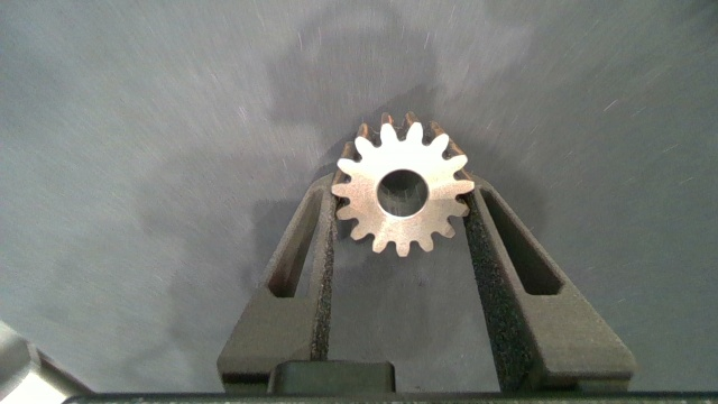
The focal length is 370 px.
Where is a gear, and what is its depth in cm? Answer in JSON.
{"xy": [399, 207], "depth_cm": 12.1}
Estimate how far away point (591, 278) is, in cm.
15.7
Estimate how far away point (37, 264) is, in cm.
16.2
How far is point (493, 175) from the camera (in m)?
0.14
